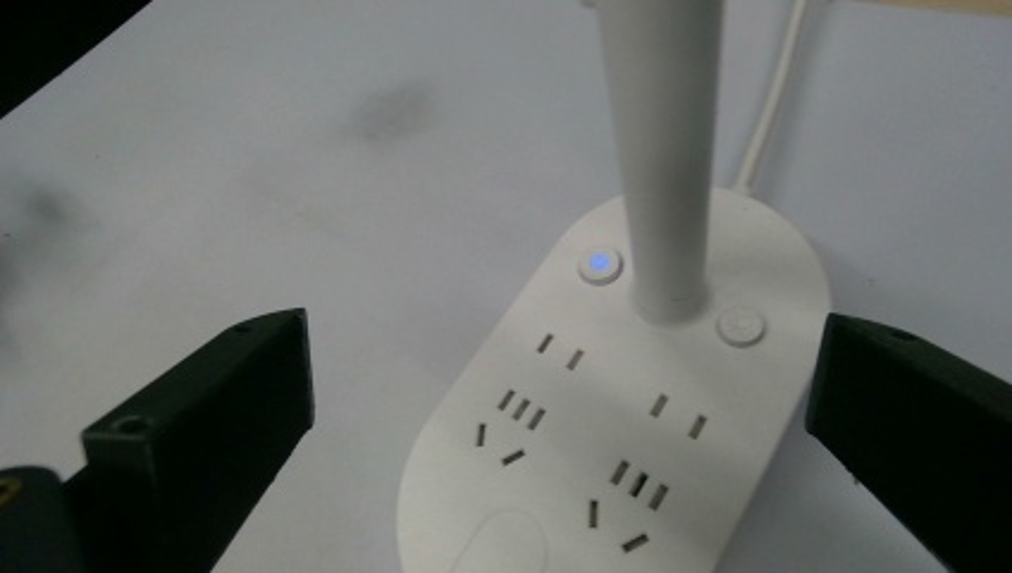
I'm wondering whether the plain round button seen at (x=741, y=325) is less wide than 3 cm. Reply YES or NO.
YES
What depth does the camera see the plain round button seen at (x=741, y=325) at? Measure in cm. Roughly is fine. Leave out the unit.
16
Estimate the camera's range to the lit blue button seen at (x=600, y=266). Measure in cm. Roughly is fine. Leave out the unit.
19
